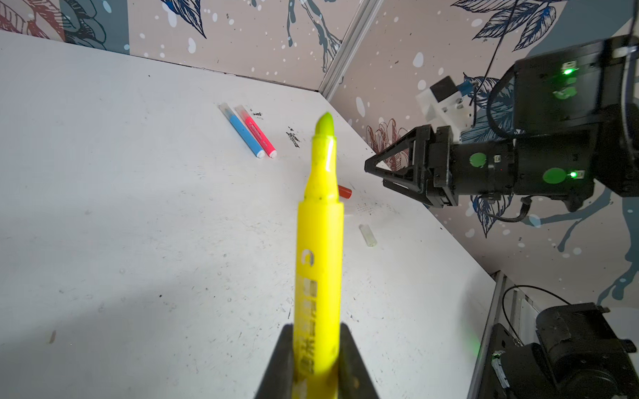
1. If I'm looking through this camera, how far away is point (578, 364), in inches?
The depth is 10.9 inches.
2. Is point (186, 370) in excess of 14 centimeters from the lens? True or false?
true
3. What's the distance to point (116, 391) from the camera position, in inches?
It's 6.6 inches away.
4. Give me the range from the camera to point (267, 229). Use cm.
It's roughly 32.6 centimeters from the lens.
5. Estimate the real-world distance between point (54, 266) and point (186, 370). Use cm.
That's roughly 13.4 centimeters.
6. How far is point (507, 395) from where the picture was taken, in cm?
The camera is 33.6 centimeters from point (507, 395).
